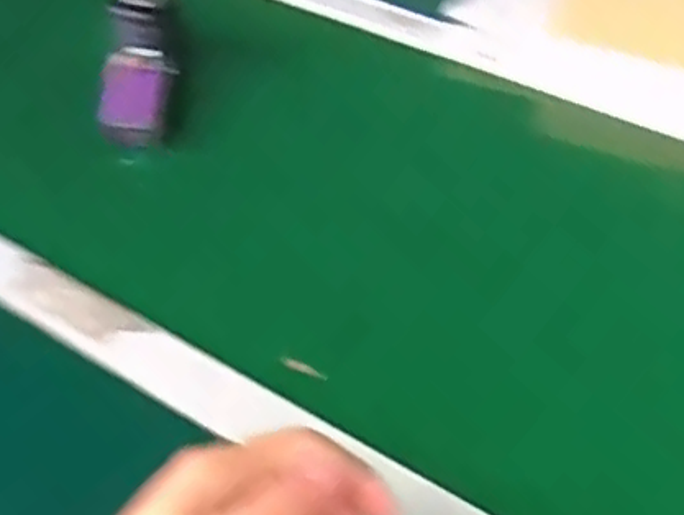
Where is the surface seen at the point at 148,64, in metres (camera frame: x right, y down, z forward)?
(-0.147, -0.145, 0.734)

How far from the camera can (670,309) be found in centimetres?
91.7

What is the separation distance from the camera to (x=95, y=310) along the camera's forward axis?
54.7 cm

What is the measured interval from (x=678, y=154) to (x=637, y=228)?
0.074 meters

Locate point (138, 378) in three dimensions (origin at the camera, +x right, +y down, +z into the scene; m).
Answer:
(-0.115, 0.068, 0.537)

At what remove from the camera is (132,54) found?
28.47 inches

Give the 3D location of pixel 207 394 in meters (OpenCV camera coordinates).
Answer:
(-0.078, 0.079, 0.552)

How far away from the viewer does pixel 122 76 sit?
71.0 cm

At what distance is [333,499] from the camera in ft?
1.227

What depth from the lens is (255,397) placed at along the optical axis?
0.561 m

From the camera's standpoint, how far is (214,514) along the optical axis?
35.8 cm

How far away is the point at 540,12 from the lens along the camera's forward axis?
885mm

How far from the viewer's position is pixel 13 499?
63.3 centimetres
